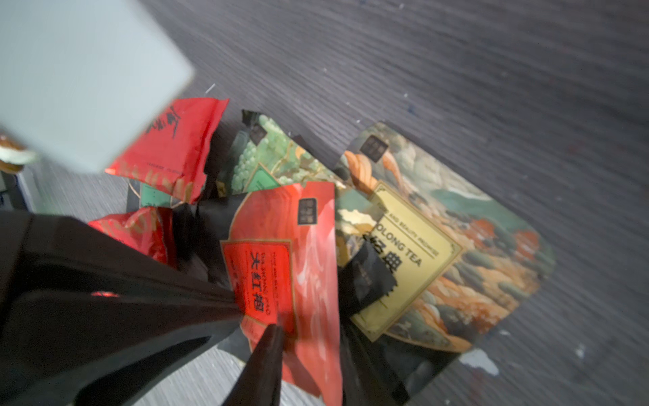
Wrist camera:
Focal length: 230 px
Prompt: Of point (330, 113) and point (112, 331), which is a longer way from the camera?
Response: Point (330, 113).

Prompt: What is the distance between the camera and point (513, 154)? Spell it out.
Response: Eight centimetres.

Prompt: Which of point (315, 115) or point (267, 343) is the shorter distance from the camera?
Response: Point (267, 343).

Prompt: How much distance separates the camera from point (221, 300)? Spell it out.
Response: Ten centimetres.

Prompt: Tell me how far into the scene point (219, 386) sits, measured from the camera. Spell it out.
Response: Twelve centimetres.

Prompt: Calculate the distance from point (219, 386) to point (330, 113). Spell it out.
Response: Fifteen centimetres.

